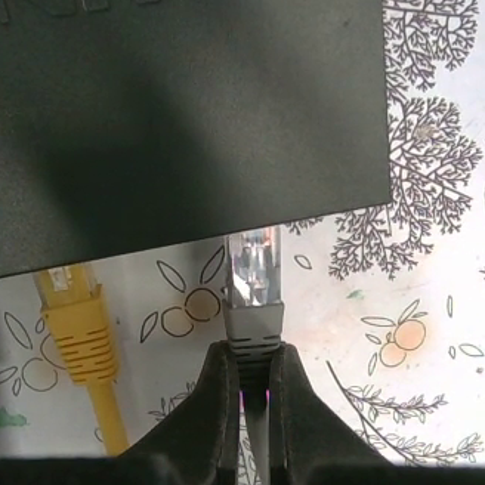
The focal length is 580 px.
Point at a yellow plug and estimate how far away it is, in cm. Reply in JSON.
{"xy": [74, 303], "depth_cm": 12.9}
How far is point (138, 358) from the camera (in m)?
0.15
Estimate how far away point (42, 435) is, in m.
0.16
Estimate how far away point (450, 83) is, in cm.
14.1
